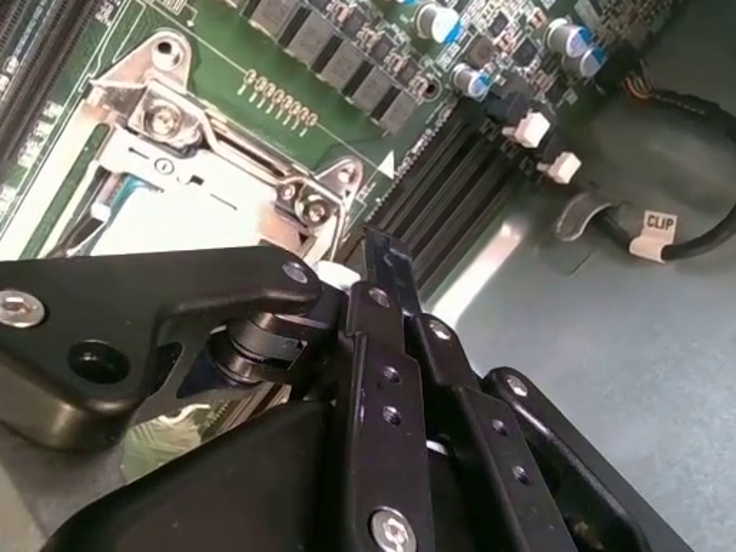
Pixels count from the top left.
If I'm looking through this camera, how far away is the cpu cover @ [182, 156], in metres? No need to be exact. ~0.13 metres
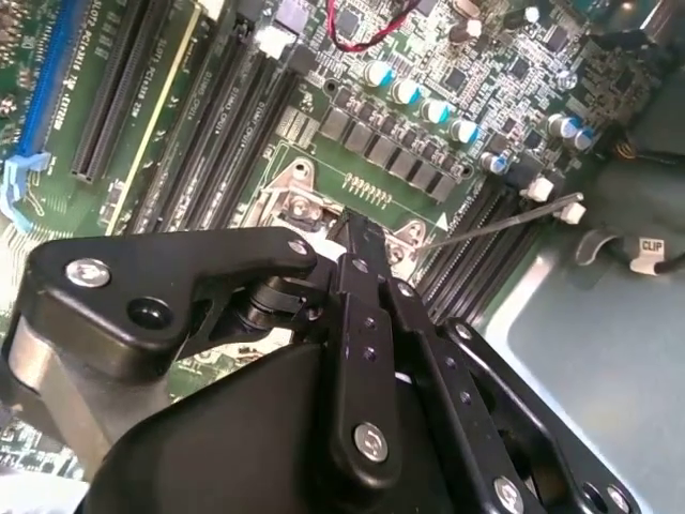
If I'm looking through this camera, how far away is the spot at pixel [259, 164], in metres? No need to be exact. ~0.16 metres
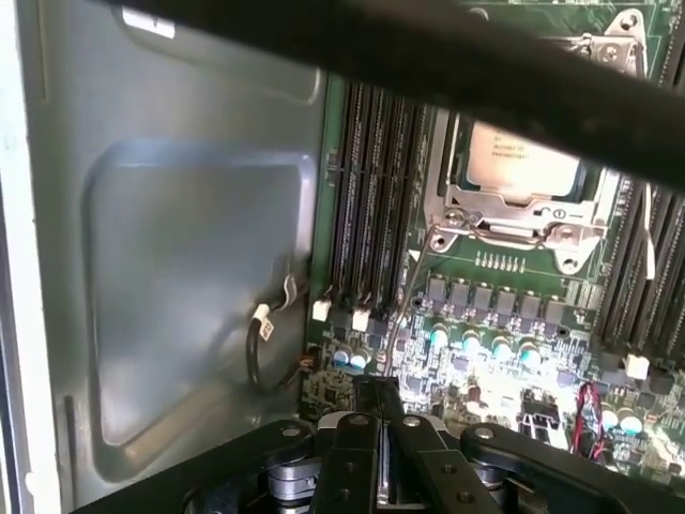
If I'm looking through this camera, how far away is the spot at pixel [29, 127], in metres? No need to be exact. ~0.07 metres
